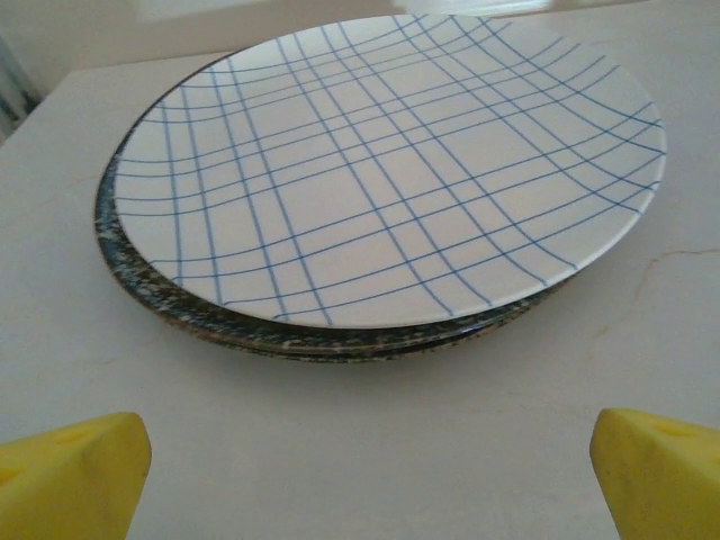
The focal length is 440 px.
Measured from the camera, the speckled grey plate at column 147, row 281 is 17.8 cm away.
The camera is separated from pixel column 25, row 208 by 26.9 cm.
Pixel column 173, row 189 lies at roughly 20.4 cm from the camera.
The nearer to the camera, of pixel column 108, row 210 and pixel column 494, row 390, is pixel column 494, row 390.
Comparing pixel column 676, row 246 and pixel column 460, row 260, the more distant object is pixel column 676, row 246.
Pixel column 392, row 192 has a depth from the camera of 19.0 cm.
